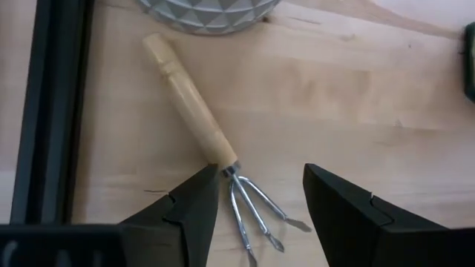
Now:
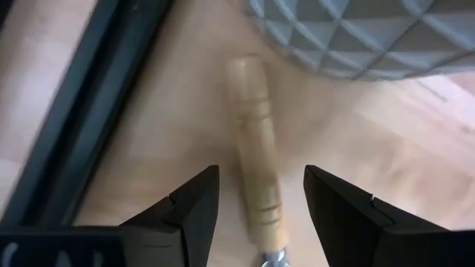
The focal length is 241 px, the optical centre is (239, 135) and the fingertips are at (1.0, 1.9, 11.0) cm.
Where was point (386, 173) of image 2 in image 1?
[300, 89]
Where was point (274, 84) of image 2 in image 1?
[184, 51]
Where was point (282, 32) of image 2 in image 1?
[164, 10]
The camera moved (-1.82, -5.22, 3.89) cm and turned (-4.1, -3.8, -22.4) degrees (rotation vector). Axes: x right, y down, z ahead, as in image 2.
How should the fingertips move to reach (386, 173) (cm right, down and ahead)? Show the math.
In image 1: (300, 89)
Lens distortion: small
With the camera's turn undone = (300, 89) rotated by (4.1, 3.8, 22.4) degrees = (335, 101)
Shift in y = 101 − 173 = -72 px
Pixels from centre = 101 − 135 = -34 px
Depth = (focal length × move down − pixels from centre × move ahead) / shift = (241 × (-5.22) − (-34) × 3.89) / (-72) = (-1258.02 − (-132.26)) / (-72) = -1125.76 / (-72) = 15.6 cm
Right of the camera = (x − centre x) × depth / focal length = (386 − 239) × 15.6 / 241 = 9.5 cm
Down from the camera = (y − centre y) × depth / focal length = (173 − 135) × 15.6 / 241 = 2.5 cm
From the fingertips = (right, down, depth) − fingertips = (9.5, 2.5, 15.6) − (1.0, 1.9, 11.0) = (8.5, 0.6, 4.6) cm
Would the fingertips close on that exact spot? no
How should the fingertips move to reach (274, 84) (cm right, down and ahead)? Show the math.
In image 1: (184, 51)
Lens distortion: small
With the camera's turn undone = (184, 51) rotated by (4.1, 3.8, 22.4) degrees = (239, 20)
Shift in y = 20 − 84 = -64 px
Pixels from centre = 20 − 135 = -115 px
Depth = (focal length × move down − pixels from centre × move ahead) / shift = (241 × (-5.22) − (-115) × 3.89) / (-64) = (-1258.02 − (-447.35)) / (-64) = -810.67 / (-64) = 12.7 cm
Right of the camera = (x − centre x) × depth / focal length = (274 − 239) × 12.7 / 241 = 1.8 cm
Down from the camera = (y − centre y) × depth / focal length = (84 − 135) × 12.7 / 241 = -2.7 cm
From the fingertips = (right, down, depth) − fingertips = (1.8, -2.7, 12.7) − (1.0, 1.9, 11.0) = (0.8, -4.6, 1.7) cm
Would the fingertips close on that exact spot? no
